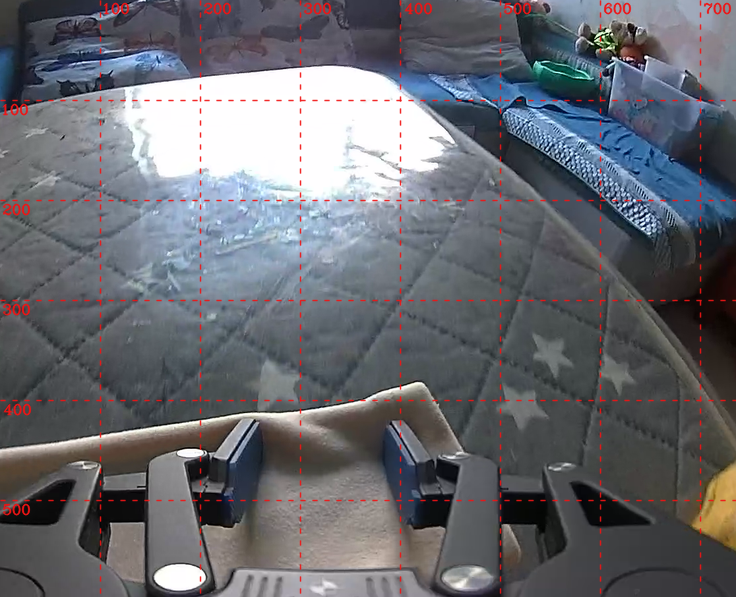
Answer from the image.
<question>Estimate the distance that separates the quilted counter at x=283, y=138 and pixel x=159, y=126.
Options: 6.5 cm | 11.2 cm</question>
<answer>11.2 cm</answer>
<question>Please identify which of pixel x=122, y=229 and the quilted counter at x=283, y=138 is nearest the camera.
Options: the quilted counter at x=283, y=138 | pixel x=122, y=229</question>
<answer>pixel x=122, y=229</answer>
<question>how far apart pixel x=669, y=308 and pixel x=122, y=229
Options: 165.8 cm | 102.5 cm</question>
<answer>165.8 cm</answer>
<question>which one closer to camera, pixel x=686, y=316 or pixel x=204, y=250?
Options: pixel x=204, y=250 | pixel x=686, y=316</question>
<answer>pixel x=204, y=250</answer>
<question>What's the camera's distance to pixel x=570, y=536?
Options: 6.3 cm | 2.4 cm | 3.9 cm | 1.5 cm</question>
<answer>6.3 cm</answer>
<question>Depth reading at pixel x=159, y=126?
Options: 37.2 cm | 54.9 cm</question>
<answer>37.2 cm</answer>
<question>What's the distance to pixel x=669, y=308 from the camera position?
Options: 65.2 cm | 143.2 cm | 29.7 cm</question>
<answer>143.2 cm</answer>
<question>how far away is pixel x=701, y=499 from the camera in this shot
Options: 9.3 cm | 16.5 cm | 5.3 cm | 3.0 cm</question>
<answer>16.5 cm</answer>
